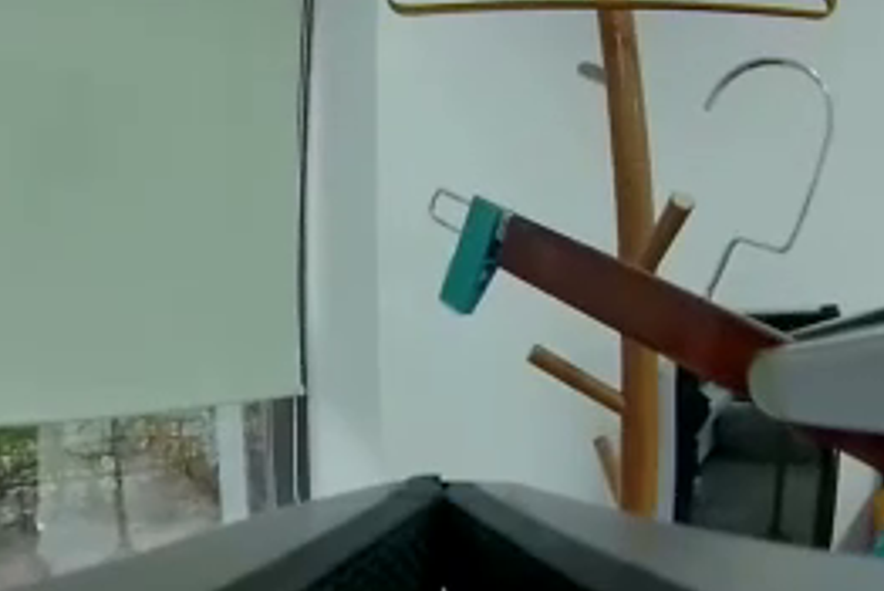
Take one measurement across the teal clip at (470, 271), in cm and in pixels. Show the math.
Real span ≈ 5.9 cm
Edges: (458, 312), (492, 203)
Apparent span = √((492 - 458)² + (312 - 203)²) = 114 px
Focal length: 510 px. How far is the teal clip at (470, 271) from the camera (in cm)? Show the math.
Depth = focal length · real span / apparent span = 510 · 5.9 / 114 = 26.4 cm
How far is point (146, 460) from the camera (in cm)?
98.9
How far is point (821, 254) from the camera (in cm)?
124.6
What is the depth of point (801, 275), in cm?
128.2
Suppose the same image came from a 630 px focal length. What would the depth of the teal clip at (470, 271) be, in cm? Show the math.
Depth = focal length · real span / apparent span = 630 · 5.9 / 114 = 32.6 cm
